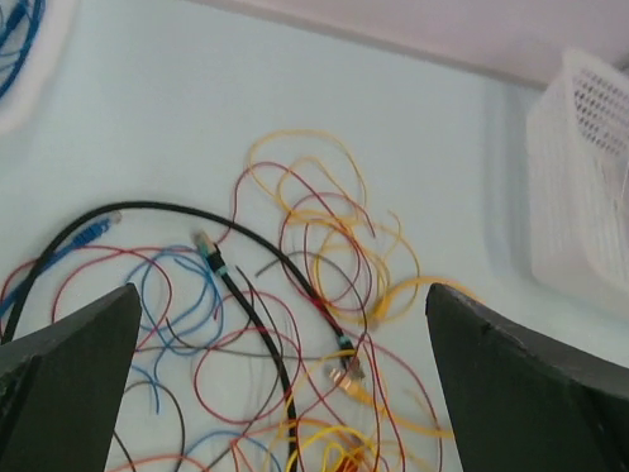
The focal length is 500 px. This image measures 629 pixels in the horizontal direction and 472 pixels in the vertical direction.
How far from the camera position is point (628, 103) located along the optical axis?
28.43 inches

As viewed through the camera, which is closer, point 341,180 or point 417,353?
point 417,353

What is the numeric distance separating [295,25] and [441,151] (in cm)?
23.7

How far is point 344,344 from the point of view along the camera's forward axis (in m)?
0.452

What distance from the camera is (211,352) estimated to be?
400 mm

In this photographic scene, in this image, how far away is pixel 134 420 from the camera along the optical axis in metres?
0.355

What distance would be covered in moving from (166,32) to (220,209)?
20.6 cm

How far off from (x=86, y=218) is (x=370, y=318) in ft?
0.890

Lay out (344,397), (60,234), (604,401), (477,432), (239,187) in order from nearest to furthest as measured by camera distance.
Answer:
(604,401)
(477,432)
(60,234)
(344,397)
(239,187)

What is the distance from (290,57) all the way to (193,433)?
16.37 inches

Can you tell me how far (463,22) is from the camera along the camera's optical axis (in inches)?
26.56

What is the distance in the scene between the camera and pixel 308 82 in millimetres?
570

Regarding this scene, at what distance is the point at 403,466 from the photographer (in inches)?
17.26

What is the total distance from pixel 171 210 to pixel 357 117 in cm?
26.2

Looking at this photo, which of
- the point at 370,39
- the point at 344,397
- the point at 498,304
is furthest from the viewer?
the point at 370,39

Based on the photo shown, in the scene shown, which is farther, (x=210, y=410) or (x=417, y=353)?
(x=417, y=353)

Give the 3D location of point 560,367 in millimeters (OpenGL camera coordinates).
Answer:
(43, -23, -88)

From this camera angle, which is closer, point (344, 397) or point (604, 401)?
point (604, 401)

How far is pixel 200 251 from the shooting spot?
1.404 feet

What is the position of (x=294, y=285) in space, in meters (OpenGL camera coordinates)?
(-0.019, -0.045, -0.457)

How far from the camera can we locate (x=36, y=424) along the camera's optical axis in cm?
8.6

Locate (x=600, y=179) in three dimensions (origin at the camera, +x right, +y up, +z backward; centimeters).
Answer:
(42.7, 8.5, -75.9)

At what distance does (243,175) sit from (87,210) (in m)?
0.149
